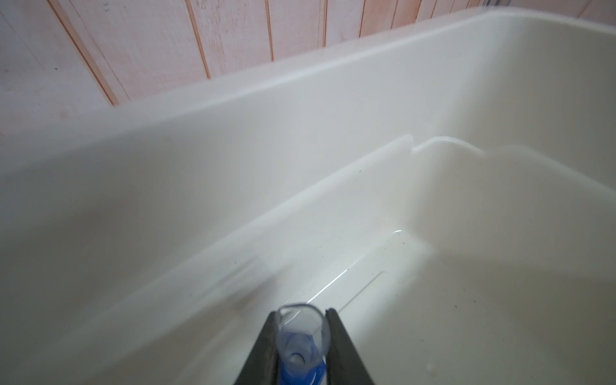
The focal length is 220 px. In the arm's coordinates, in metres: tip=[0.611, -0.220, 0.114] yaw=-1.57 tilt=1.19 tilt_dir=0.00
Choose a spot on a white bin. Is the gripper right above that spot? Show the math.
White bin: pixel (386, 177)
Spot straight below the gripper: (299, 323)
Error right in the picture ≈ 0.062 m
Error up in the picture ≈ 0.086 m
Picture right, in the arm's axes = (cos(yaw), sin(yaw)) = (cos(-1.57), sin(-1.57)) = (0.001, -1.000)
Picture up, in the arm's axes = (-sin(yaw), cos(yaw)) = (1.000, 0.001)
Move = error right × picture right + error up × picture up = 0.062 × (0.001, -1.000) + 0.086 × (1.000, 0.001) = (0.086, -0.062) m
New position = tip + move = (0.611, -0.220) + (0.086, -0.062) = (0.697, -0.282) m
Length of the move = √(0.086² + (-0.062)²) = 0.106 m
Lined up (within 0.02 m)? 0.106 ≥ 0.02, so no
